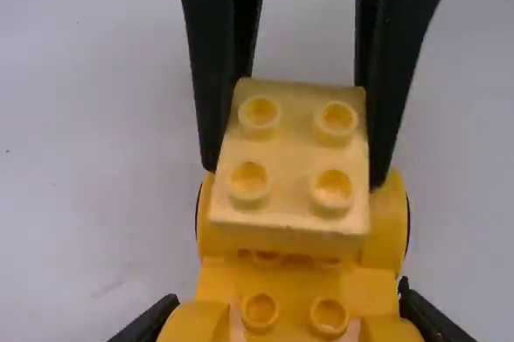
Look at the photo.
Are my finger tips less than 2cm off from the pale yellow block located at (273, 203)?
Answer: no
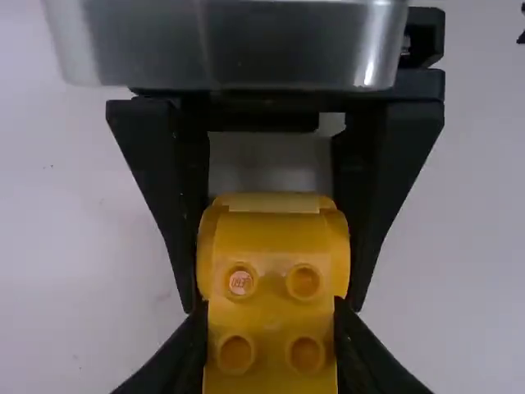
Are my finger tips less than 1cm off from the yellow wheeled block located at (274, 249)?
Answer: no
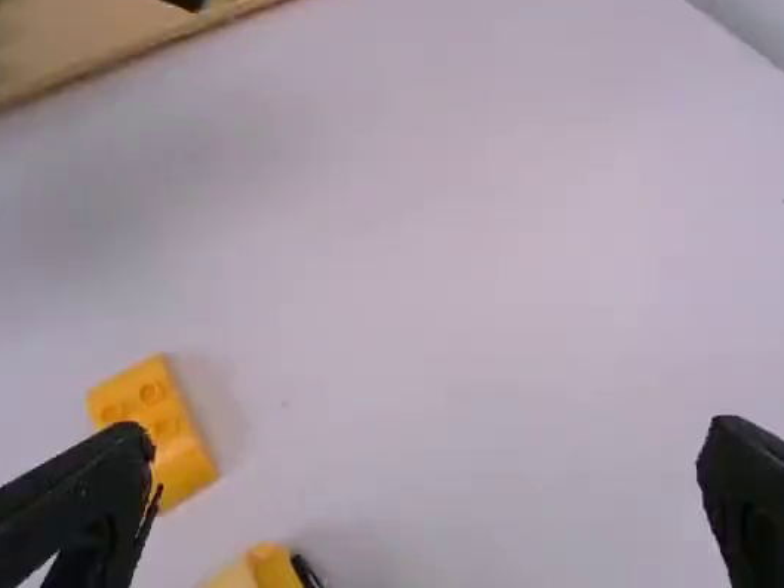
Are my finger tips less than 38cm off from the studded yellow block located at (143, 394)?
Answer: yes
